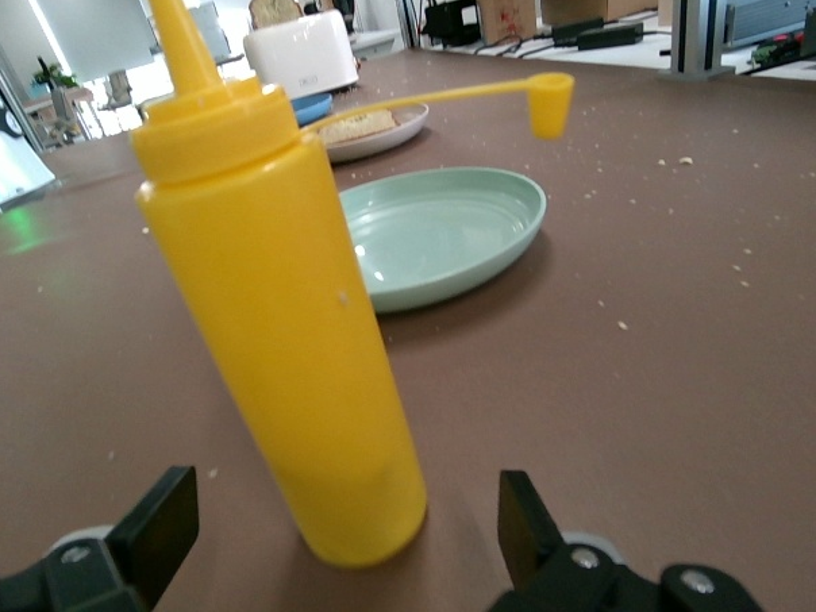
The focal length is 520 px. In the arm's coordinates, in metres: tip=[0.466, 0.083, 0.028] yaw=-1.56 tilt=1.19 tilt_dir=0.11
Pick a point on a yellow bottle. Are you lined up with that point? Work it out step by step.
Yellow bottle: pixel (238, 196)
Where the gripper would land if lowered vertically: (352, 480)
Offset right in the image ≈ 0.002 m
Offset up in the image ≈ -0.006 m, ignoring height (the point only appears above the landing spot because of the viewpoint)
Image right, in the arm's axes = (cos(yaw), sin(yaw)) = (cos(-1.56), sin(-1.56)) = (0.011, -1.000)
Image up, in the arm's axes = (-sin(yaw), cos(yaw)) = (1.000, 0.011)
Move = offset right · image right + offset up · image up = 0.002 · (0.011, -1.000) + (-0.006) · (1.000, 0.011) = (-0.006, -0.002) m
Goal = tip + move = (0.466, 0.083) + (-0.006, -0.002) = (0.460, 0.081) m
Distance to move = √((-0.006)² + (-0.002)²) = 0.006 m
Lined up (within 0.02 m)? 0.006 < 0.02, so yes
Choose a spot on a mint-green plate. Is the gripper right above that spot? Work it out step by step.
Mint-green plate: pixel (432, 233)
Where the gripper would land if lowered vertically: (352, 480)
Offset right in the image ≈ 0.042 m
Offset up in the image ≈ 0.240 m
Image right, in the arm's axes = (cos(yaw), sin(yaw)) = (cos(-1.56), sin(-1.56)) = (0.011, -1.000)
Image up, in the arm's axes = (-sin(yaw), cos(yaw)) = (1.000, 0.011)
Move = offset right · image right + offset up · image up = 0.042 · (0.011, -1.000) + 0.240 · (1.000, 0.011) = (0.240, -0.039) m
Goal = tip + move = (0.466, 0.083) + (0.240, -0.039) = (0.706, 0.044) m
Distance to move = √(0.240² + (-0.039)²) = 0.243 m
Lined up (within 0.02 m)? 0.243 ≥ 0.02, so no
